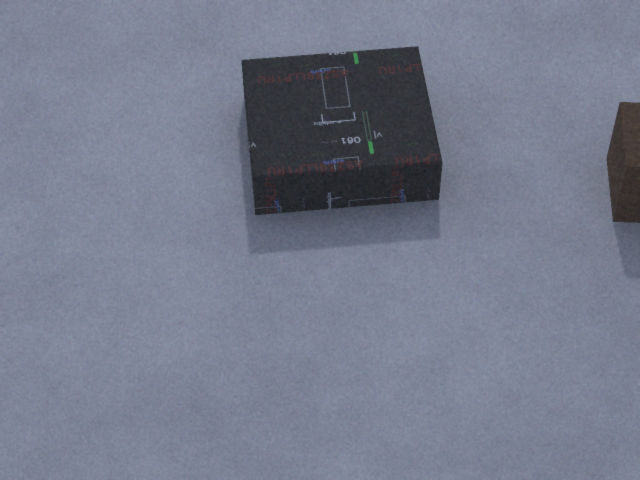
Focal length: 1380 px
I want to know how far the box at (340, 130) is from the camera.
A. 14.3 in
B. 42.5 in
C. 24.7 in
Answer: C.
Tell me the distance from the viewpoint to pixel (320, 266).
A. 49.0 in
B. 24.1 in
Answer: B.
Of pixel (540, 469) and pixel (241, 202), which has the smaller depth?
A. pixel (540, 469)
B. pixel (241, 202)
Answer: A.
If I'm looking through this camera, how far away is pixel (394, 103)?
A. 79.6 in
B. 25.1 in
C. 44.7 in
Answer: B.
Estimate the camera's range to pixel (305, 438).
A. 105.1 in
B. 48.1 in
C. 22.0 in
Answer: C.
